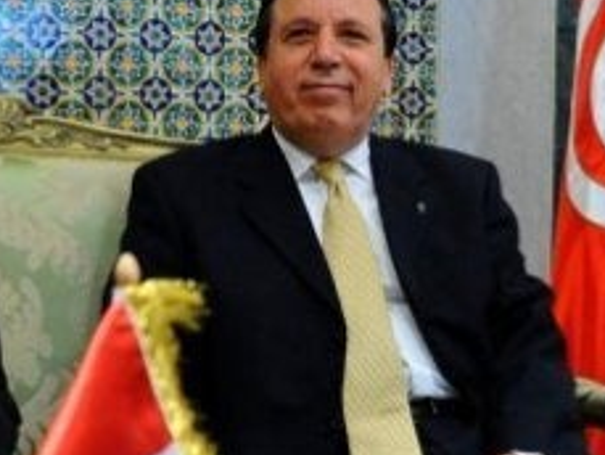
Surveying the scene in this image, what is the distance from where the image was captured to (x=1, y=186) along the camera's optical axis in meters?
2.86

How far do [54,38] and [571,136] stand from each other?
107cm

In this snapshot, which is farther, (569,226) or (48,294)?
(569,226)

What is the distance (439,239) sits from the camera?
2.83m

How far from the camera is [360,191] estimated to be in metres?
2.85

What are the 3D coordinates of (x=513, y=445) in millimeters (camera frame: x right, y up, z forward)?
(340, -351, 2677)

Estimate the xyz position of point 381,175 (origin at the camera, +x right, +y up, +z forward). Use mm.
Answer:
(136, 89, 2858)

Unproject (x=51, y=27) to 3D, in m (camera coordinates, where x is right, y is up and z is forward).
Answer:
(-0.50, 0.40, 3.29)

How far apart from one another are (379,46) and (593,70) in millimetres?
710

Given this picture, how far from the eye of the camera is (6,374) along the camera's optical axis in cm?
272

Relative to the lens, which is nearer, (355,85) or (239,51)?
(355,85)

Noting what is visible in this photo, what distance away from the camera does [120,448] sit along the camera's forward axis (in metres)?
1.28

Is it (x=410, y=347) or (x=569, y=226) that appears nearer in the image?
(x=410, y=347)

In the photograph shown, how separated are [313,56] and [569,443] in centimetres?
77

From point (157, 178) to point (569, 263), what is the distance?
1.03m

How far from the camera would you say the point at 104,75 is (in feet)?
10.9

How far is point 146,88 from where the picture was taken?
3.37 metres

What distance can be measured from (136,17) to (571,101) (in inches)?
38.5

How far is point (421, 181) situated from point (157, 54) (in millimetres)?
753

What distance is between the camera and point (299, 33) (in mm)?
2829

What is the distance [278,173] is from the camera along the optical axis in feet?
9.18
